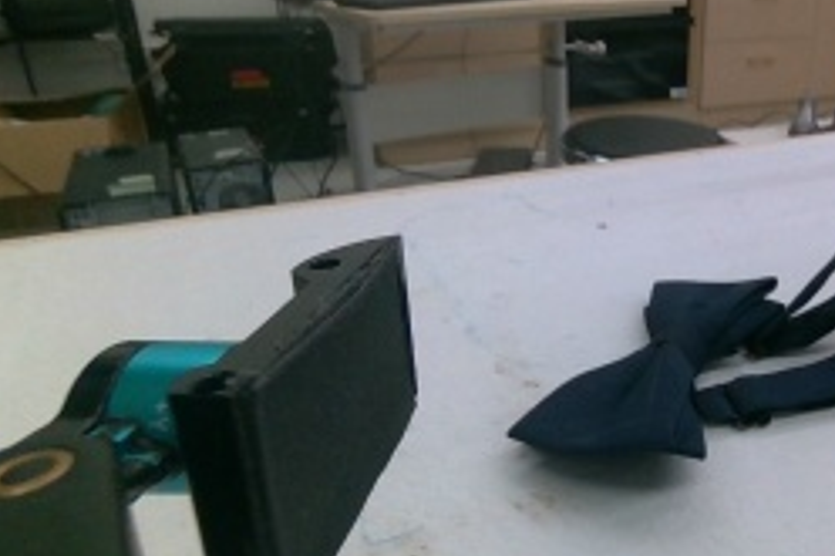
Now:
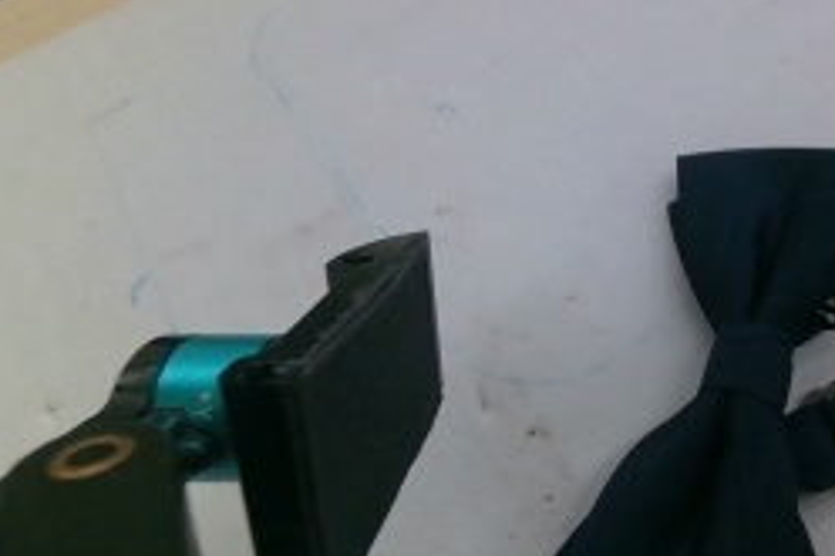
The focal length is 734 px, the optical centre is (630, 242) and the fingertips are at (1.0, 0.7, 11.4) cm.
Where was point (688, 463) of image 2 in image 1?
[630, 369]
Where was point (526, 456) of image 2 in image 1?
[519, 392]
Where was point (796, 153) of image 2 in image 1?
[728, 284]
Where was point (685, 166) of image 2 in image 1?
[657, 287]
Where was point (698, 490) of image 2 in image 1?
[631, 385]
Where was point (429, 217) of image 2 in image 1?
[489, 297]
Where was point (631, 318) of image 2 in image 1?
[608, 348]
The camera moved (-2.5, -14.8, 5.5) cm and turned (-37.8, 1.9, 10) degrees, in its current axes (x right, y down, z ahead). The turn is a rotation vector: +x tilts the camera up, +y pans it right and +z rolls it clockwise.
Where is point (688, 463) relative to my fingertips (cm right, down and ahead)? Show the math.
In image 1: (630, 369)
Lens distortion: small
With the camera's turn undone = (630, 369) rotated by (37.8, -1.9, -10) degrees = (581, -145)
Disparity in y = -145 - 463 = -608 px
Pixels from centre = -145 - 242 = -387 px
Depth = (focal length * move down - pixels from centre * move ahead) / disparity = (734 * (-14.8) - (-387) * 5.5) / (-608) = (-10863.2 - (-2128.5)) / (-608) = -8734.7 / (-608) = 14.4 cm
Right of the camera = (x - centre x) * depth / focal length = (688 - 630) * 14.4 / 734 = 1.1 cm
Down from the camera = (y - centre y) * depth / focal length = (463 - 242) * 14.4 / 734 = 4.3 cm
From the fingertips = (right, down, depth) - fingertips = (1.1, 4.3, 14.4) - (1.0, 0.7, 11.4) = (0.1, 3.6, 3.0) cm
Between the fingers? no
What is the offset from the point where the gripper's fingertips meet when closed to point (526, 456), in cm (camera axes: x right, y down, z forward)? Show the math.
In image 1: (519, 392)
Lens distortion: small
With the camera's turn undone = (519, 392) rotated by (37.8, -1.9, -10) degrees = (467, -95)
Disparity in y = -95 - 456 = -551 px
Pixels from centre = -95 - 242 = -337 px
Depth = (focal length * move down - pixels from centre * move ahead) / disparity = (734 * (-14.8) - (-337) * 5.5) / (-551) = (-10863.2 - (-1853.5)) / (-551) = -9009.7 / (-551) = 16.4 cm
Right of the camera = (x - centre x) * depth / focal length = (526 - 630) * 16.4 / 734 = -2.3 cm
Down from the camera = (y - centre y) * depth / focal length = (456 - 242) * 16.4 / 734 = 4.8 cm
From the fingertips = (right, down, depth) - fingertips = (-2.3, 4.8, 16.4) - (1.0, 0.7, 11.4) = (-3.3, 4.1, 5.0) cm
Between the fingers? no
